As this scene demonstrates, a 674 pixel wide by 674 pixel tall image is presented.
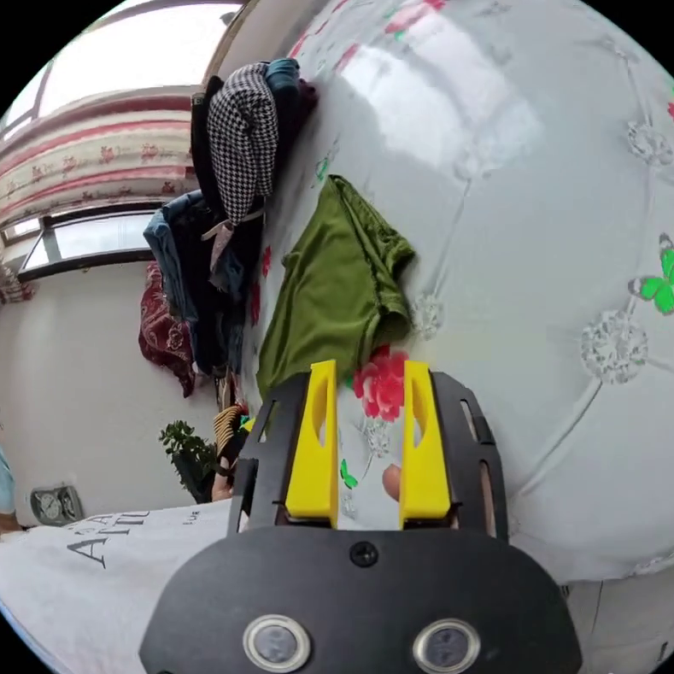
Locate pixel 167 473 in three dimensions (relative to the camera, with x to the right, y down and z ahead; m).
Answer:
(-1.164, 0.861, 1.211)

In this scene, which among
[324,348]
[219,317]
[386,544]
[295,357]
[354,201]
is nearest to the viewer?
[386,544]

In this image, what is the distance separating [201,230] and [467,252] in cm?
65.0

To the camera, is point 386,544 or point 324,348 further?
point 324,348

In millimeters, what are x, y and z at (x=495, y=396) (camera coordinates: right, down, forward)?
(88, 31, 113)

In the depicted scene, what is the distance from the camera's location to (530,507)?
0.081 metres

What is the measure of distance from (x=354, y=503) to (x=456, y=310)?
9.21 inches

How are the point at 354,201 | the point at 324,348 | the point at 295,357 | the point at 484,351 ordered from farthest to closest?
the point at 295,357
the point at 324,348
the point at 354,201
the point at 484,351

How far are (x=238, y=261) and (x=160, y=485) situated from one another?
5.179 feet

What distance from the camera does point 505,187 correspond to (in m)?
0.105

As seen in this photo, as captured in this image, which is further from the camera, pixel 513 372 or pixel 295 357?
pixel 295 357

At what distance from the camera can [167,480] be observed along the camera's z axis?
1.192 m

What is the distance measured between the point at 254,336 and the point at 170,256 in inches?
13.00

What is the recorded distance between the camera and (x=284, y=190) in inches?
18.41

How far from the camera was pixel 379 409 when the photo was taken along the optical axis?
201 mm

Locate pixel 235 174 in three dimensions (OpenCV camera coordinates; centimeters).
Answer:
(-19.7, -31.7, 39.2)

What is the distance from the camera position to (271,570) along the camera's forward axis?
0.116 ft

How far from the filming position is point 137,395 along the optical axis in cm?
135.9

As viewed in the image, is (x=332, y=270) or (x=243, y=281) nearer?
(x=332, y=270)

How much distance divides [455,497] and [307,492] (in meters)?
0.044

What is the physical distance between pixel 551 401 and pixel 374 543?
4.21 inches

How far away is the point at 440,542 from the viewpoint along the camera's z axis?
0.038 meters

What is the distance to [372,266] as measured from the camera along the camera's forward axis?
191mm
